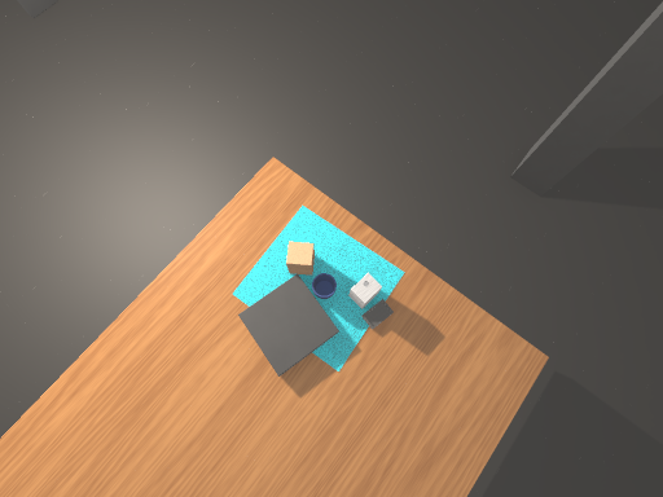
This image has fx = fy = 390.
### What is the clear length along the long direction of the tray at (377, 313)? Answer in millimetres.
63 millimeters

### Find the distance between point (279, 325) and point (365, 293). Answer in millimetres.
232 millimeters

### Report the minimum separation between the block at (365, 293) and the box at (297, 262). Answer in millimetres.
111 millimeters

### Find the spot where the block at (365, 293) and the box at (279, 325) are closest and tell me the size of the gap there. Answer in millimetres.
78 millimeters

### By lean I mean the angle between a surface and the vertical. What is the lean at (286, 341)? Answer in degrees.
90 deg

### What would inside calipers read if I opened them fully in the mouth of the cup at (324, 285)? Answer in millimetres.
55 millimeters

